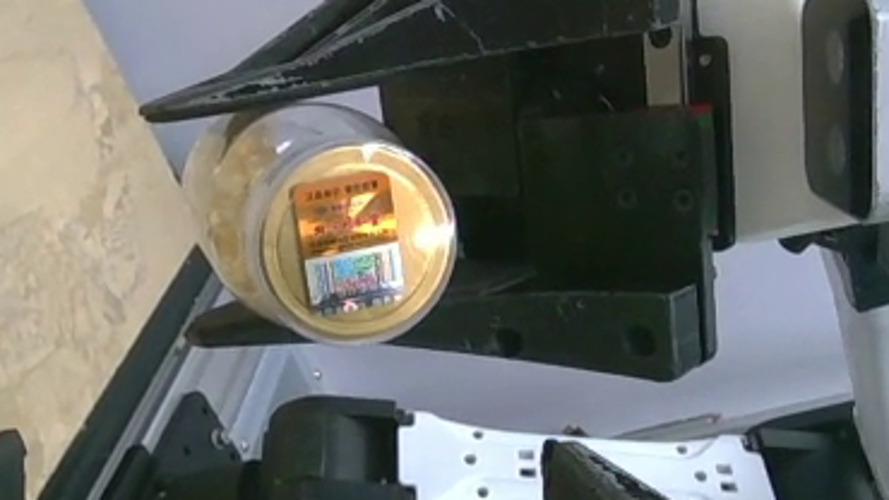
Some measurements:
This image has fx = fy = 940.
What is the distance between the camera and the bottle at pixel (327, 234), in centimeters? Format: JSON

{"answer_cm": 17.5}

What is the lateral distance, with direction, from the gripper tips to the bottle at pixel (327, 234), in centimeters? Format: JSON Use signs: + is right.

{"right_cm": 0.8}

